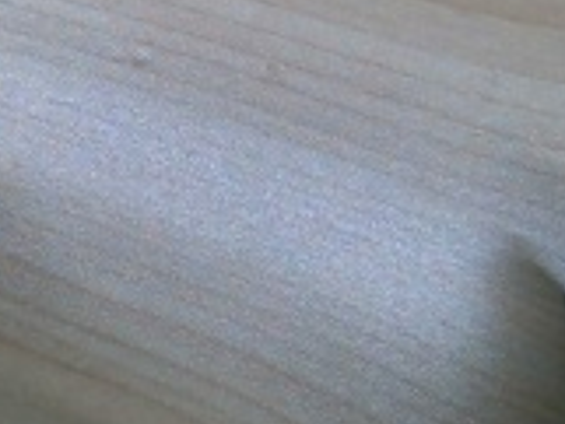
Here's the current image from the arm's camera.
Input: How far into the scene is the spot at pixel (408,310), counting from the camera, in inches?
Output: around 4 in
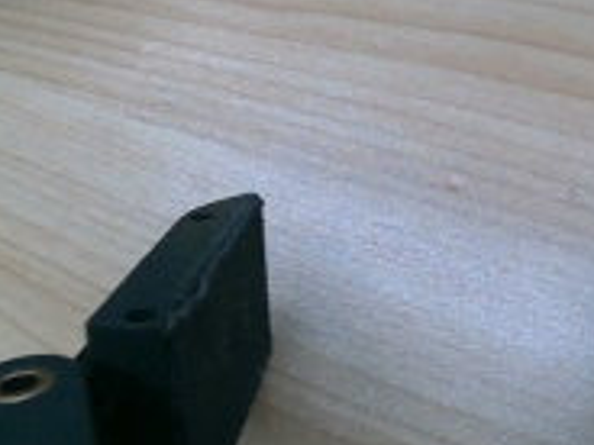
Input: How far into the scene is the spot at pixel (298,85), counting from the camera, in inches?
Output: around 5 in
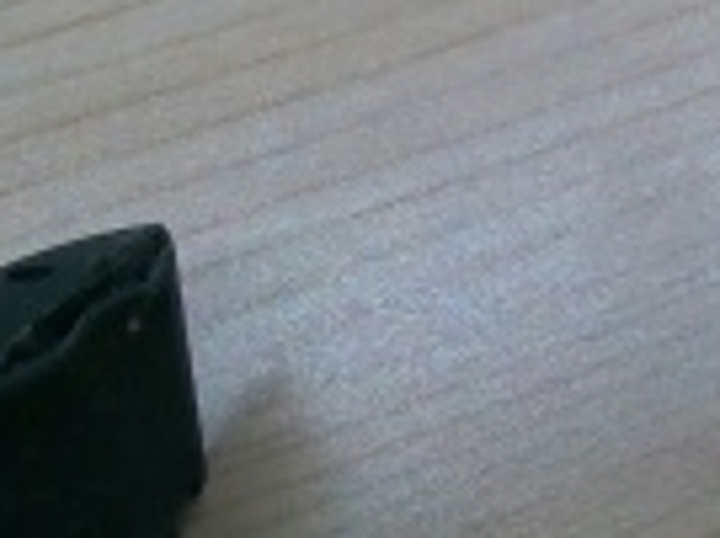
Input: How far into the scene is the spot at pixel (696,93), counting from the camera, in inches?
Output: around 4 in
